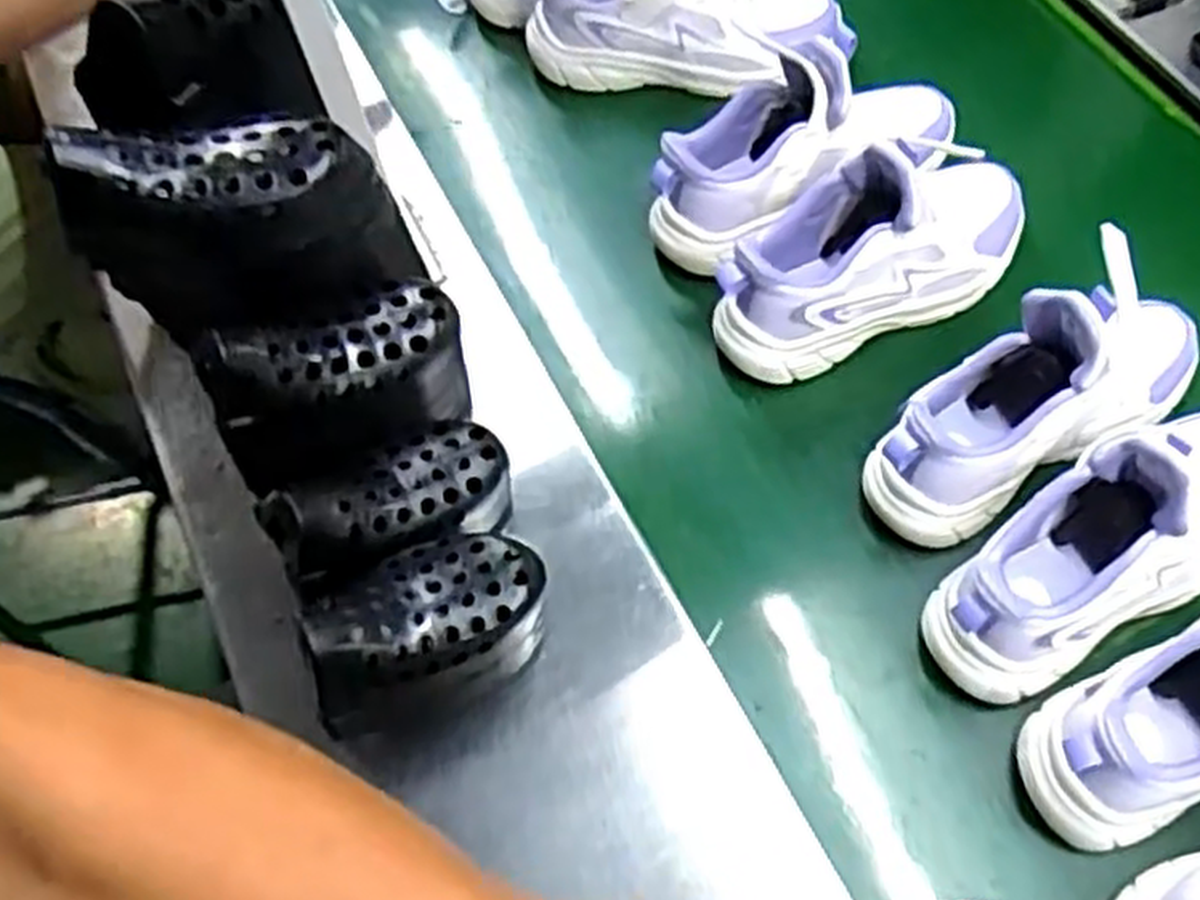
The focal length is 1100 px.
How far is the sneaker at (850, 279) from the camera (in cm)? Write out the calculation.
Opposite edges: (712, 319), (1019, 184)
True size parallel to the image plane ≈ 23.1 cm
Size in the image = √((1019 − 712)² + (319 − 184)²) = 335 px
Depth = focal length × true size ÷ size in the image = 1100 × 23.1 ÷ 335 = 75.9 cm
